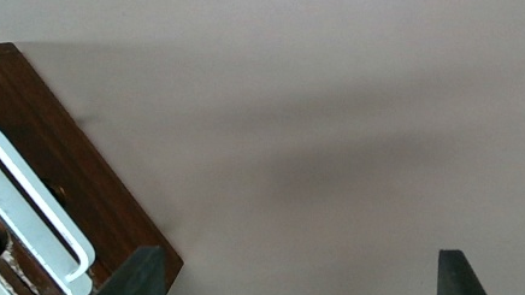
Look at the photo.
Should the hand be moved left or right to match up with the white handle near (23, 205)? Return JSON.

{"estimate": "left"}

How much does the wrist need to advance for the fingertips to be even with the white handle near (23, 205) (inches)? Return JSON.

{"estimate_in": 10.2}

